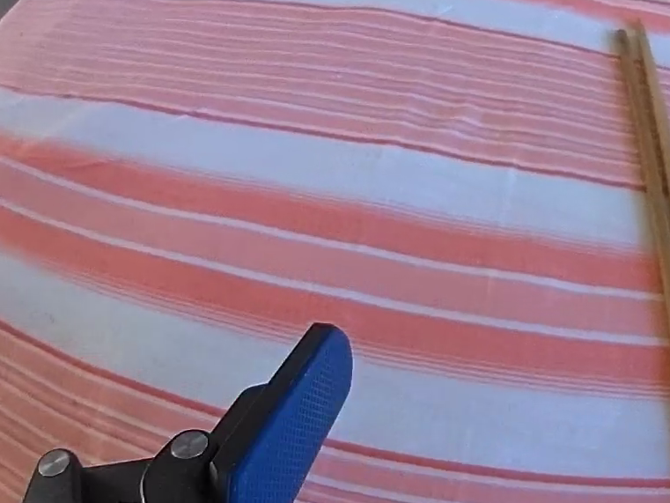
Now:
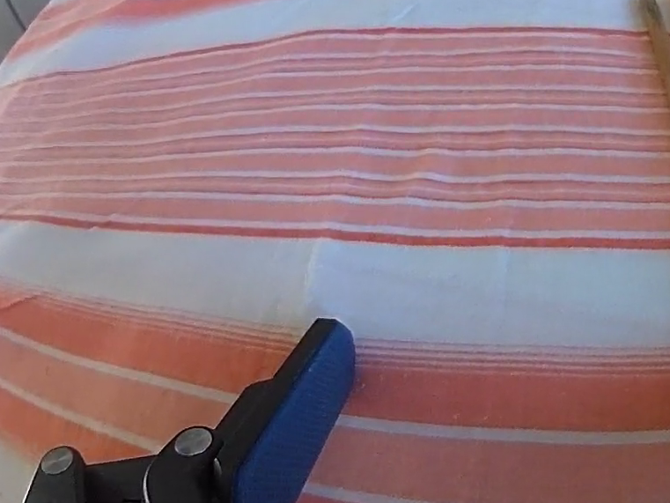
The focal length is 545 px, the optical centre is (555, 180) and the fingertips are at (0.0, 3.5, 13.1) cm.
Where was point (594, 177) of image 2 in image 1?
[573, 139]
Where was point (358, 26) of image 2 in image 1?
[410, 12]
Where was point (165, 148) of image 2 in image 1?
[251, 68]
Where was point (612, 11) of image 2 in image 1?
[594, 37]
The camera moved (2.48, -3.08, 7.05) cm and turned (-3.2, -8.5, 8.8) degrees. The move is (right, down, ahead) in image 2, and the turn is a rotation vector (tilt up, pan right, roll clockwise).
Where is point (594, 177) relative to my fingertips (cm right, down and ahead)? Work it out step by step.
In image 1: (573, 139)
Lens distortion: small
Corrected for the turn = (573, 139) rotated by (3.2, 8.5, -8.8) degrees = (646, 99)
Shift in y = 99 − 177 = -78 px
Pixels from centre = 99 − 180 = -81 px
Depth = (focal length × move down − pixels from centre × move ahead) ÷ shift = (545 × (-3.08) − (-81) × 7.05) ÷ (-78) = (-1678.6 − (-571.05)) ÷ (-78) = -1107.55 ÷ (-78) = 14.2 cm
Right of the camera = (x − centre x) × depth ÷ focal length = (594 − 555) × 14.2 ÷ 545 = 1.0 cm
Down from the camera = (y − centre y) × depth ÷ focal length = (177 − 180) × 14.2 ÷ 545 = -0.1 cm
From the fingertips = (right, down, depth) − fingertips = (1.0, -0.1, 14.2) − (0.0, 3.5, 13.1) = (1.0, -3.6, 1.1) cm
Between the fingers? no
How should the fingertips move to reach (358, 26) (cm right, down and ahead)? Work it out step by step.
In image 1: (410, 12)
Lens distortion: large, but it mostly cancels out here
Corrected for the turn = (410, 12) rotated by (3.2, 8.5, -8.8) degrees = (466, 2)
Shift in x = 466 − 358 = 108 px
Pixels from centre = 466 − 555 = -89 px
Depth = (focal length × move right − pixels from centre × move ahead) ÷ shift = (545 × 2.48 − (-89) × 7.05) ÷ 108 = (1351.6 − (-627.45)) ÷ 108 = 1979.05 ÷ 108 = 18.3 cm
Right of the camera ≈ -7.1 cm
Down from the camera ≈ -5.6 cm
From the fingertips = (right, down, depth) − fingertips = (-7.1, -5.6, 18.3) − (0.0, 3.5, 13.1) = (-7.1, -9.1, 5.2) cm
Between the fingers? no
